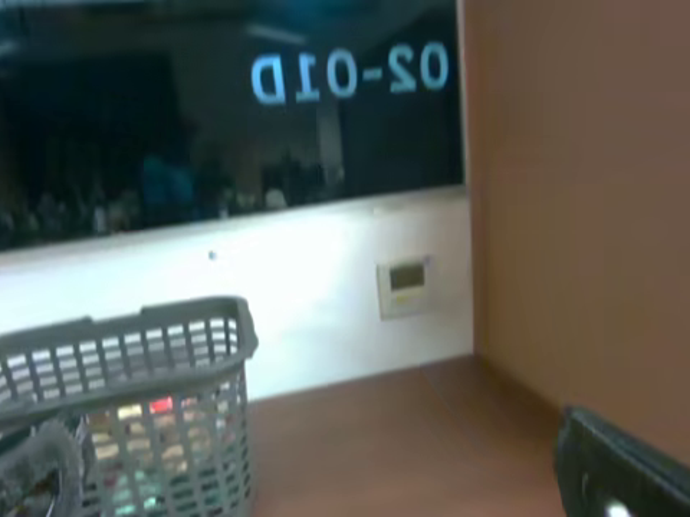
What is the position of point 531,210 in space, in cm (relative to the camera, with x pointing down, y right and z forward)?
(-8.8, 34.0, 87.0)

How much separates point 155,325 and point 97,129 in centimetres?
38.8

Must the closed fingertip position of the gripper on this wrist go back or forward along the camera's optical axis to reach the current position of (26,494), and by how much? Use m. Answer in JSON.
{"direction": "back", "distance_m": 0.021}

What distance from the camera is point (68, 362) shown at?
76.2cm

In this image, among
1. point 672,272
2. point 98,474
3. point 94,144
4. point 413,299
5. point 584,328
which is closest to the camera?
point 98,474

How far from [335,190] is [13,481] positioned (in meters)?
0.953

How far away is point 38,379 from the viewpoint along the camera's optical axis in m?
0.747

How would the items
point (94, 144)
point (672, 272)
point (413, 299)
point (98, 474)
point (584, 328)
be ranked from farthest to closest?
1. point (413, 299)
2. point (94, 144)
3. point (584, 328)
4. point (672, 272)
5. point (98, 474)

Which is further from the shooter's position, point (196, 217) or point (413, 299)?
point (413, 299)

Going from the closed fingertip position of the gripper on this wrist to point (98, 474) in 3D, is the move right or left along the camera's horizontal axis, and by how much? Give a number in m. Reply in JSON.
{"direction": "left", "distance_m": 0.294}

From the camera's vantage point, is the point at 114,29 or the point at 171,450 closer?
the point at 171,450

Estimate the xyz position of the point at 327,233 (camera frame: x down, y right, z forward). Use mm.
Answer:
(-53, -39, 982)

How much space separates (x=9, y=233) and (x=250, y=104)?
521mm

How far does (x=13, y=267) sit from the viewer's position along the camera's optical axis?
2.730 feet

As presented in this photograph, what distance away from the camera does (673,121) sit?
58.1 cm

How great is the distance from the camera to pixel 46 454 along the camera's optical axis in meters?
0.078

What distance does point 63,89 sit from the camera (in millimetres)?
823

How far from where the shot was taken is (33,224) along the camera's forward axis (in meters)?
0.854

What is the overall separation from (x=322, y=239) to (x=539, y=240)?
41.8 centimetres

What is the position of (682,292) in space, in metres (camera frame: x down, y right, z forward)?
(0.043, 0.425, 0.605)

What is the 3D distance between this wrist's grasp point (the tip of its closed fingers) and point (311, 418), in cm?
87.0

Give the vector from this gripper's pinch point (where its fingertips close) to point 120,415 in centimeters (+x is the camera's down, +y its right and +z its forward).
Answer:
(15.5, -26.7, 45.4)

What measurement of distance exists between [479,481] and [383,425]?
209 millimetres

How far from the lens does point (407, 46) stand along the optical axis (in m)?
0.982

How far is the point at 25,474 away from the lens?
0.072m

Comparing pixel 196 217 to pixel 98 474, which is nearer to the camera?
pixel 98 474

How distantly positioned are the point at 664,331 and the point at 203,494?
64.8cm
